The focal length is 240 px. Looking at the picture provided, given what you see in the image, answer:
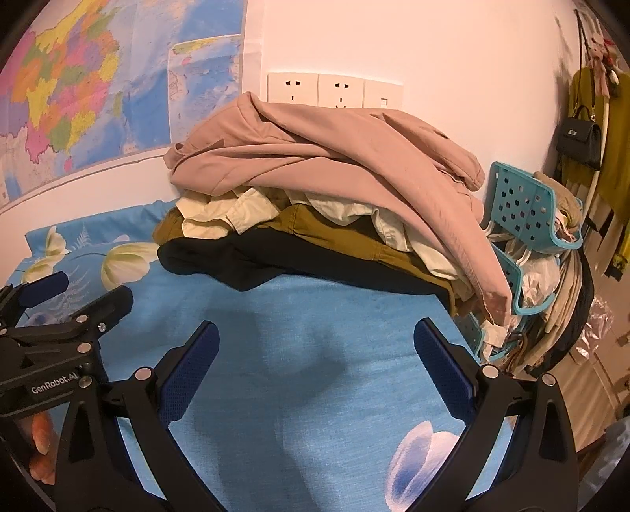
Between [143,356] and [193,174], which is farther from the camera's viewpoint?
[193,174]

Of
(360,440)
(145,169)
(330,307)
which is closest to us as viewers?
(360,440)

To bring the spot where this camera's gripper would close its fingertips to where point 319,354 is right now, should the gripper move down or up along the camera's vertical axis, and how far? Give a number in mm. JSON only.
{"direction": "down", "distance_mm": 57}

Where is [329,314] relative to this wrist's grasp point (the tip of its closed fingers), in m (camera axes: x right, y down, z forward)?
(0.015, 0.027, 0.132)

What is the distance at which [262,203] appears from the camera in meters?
0.278

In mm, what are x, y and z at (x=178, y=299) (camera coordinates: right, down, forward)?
(-167, 52, 262)

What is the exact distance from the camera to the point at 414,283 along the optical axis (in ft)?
0.898

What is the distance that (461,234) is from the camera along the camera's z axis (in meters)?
0.222

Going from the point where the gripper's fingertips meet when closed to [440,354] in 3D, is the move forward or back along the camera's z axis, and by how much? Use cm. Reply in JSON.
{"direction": "back", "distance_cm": 5.1}

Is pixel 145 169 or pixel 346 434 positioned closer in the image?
pixel 346 434

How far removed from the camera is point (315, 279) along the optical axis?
30.3cm

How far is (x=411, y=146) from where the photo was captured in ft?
0.756

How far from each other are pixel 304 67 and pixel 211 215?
0.270 metres

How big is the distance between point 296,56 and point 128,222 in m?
0.432

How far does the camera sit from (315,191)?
0.231 m

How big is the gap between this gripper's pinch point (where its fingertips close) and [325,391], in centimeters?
10.1

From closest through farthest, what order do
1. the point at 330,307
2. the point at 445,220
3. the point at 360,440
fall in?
the point at 360,440 < the point at 445,220 < the point at 330,307

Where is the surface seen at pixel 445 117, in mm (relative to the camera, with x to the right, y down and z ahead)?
(272, -288, 389)

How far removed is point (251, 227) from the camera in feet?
0.917

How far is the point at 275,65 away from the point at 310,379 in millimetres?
421

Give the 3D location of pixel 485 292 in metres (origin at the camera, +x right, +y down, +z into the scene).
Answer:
(0.219, 0.046, 0.254)

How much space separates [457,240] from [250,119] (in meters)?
0.273

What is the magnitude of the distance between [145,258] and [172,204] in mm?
122

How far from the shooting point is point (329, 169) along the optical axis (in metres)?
0.227

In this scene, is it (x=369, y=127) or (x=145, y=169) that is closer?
(x=369, y=127)

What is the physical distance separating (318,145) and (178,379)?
238 mm

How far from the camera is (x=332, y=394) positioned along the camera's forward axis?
187 mm
